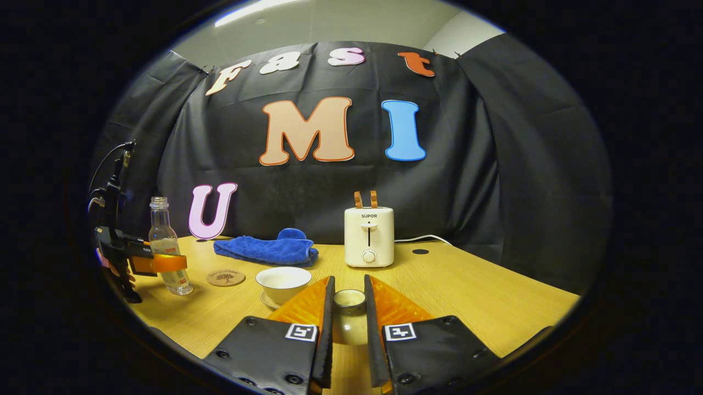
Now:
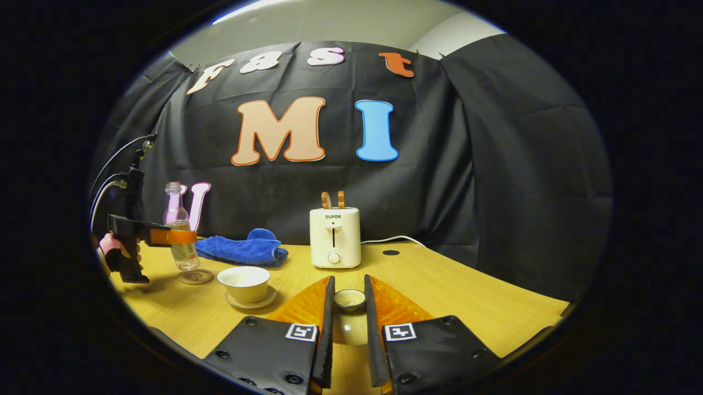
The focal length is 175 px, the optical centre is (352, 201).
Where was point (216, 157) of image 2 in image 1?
[243, 157]
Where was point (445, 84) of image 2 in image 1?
[465, 83]
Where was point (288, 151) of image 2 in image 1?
[317, 151]
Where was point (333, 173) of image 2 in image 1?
[363, 172]
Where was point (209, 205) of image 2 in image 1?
[236, 205]
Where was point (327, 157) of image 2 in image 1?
[356, 157]
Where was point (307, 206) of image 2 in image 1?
[337, 205]
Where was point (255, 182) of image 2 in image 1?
[284, 183]
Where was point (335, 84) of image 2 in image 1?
[360, 84]
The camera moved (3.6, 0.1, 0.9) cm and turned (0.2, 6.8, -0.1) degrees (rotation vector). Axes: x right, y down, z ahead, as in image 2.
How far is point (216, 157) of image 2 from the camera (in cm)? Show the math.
In image 1: (243, 157)
Lens distortion: too large to triangulate
Depth ≈ 56.7 cm
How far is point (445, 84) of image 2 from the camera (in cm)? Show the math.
In image 1: (465, 83)
Lens distortion: too large to triangulate
Depth ≈ 63.8 cm
